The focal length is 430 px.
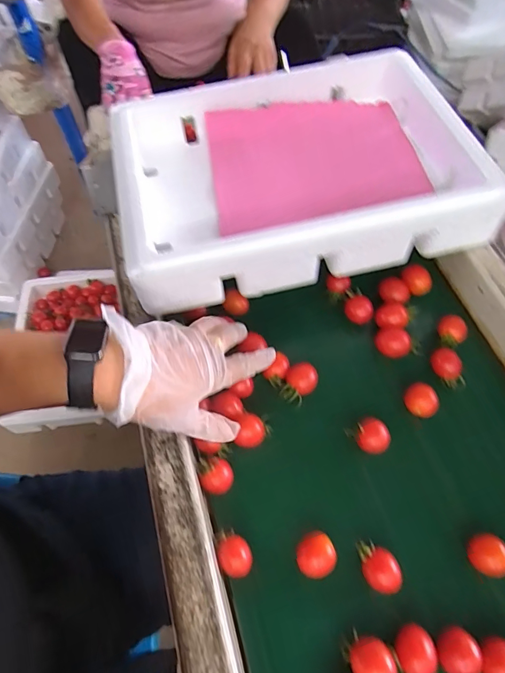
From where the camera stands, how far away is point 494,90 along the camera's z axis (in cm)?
116.3

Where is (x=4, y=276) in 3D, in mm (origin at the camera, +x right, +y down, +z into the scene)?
(-573, -136, 983)

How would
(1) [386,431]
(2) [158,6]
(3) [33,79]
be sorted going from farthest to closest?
(2) [158,6] > (3) [33,79] > (1) [386,431]

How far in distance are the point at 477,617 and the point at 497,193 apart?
0.339m

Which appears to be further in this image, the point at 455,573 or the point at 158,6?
the point at 158,6

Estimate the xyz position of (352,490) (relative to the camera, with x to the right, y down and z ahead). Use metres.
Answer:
(0.086, 0.133, 0.363)

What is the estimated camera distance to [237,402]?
0.393 meters

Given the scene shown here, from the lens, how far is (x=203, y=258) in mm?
362

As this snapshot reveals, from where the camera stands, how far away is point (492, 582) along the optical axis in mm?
309

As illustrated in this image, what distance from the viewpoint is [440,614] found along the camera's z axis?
30.1 cm

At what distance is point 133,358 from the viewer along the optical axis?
288 millimetres

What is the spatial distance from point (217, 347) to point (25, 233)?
877 mm

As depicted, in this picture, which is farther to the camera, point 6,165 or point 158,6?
point 158,6

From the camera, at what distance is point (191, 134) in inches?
19.98

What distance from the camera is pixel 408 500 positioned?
351 millimetres

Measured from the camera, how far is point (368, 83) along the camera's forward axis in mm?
517

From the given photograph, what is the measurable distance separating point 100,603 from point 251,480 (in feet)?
0.574

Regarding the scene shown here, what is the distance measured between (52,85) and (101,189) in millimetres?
467

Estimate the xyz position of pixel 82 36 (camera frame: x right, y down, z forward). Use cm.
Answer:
(-34.5, -60.8, 88.6)

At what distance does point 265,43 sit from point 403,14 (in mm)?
1004

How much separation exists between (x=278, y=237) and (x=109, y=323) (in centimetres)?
15.8

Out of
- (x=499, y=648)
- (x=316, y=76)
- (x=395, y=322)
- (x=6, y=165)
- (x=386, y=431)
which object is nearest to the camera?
(x=499, y=648)

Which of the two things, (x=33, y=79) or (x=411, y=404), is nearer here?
(x=411, y=404)
